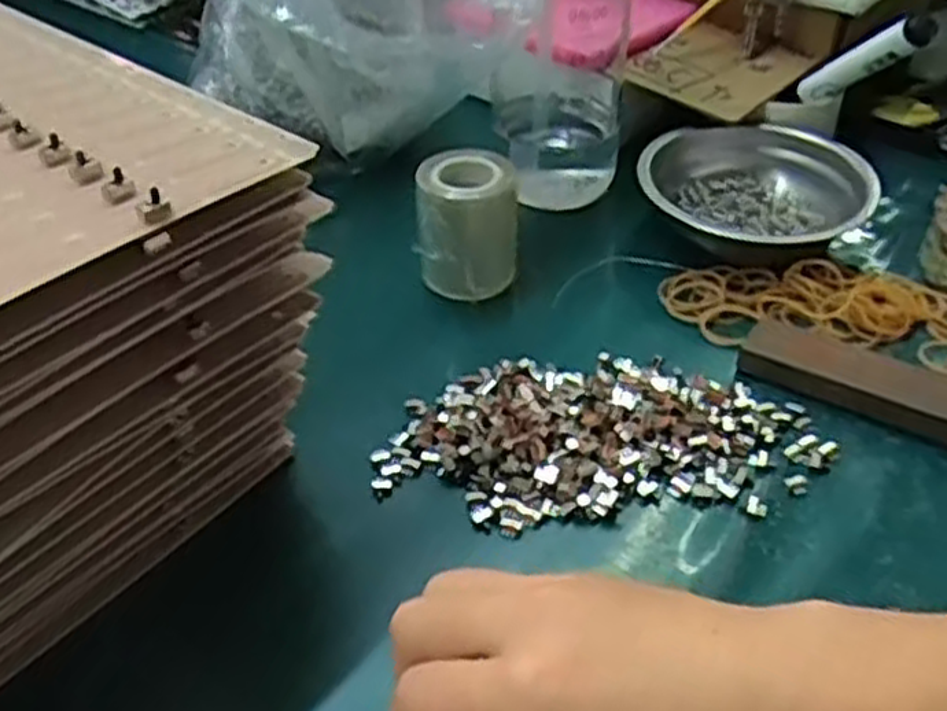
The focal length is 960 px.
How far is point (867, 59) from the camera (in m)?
0.550
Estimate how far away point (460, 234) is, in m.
0.485
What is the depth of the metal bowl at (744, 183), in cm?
54.6
